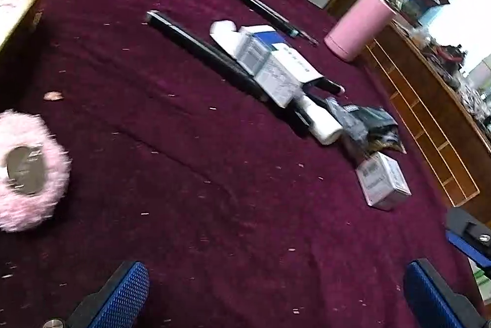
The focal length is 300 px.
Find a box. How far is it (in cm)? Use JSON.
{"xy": [383, 183], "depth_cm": 28.0}
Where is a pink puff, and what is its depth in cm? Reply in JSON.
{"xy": [25, 130], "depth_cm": 10.6}
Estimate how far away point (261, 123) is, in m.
0.261
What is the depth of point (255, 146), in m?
0.240
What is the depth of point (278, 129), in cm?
27.2
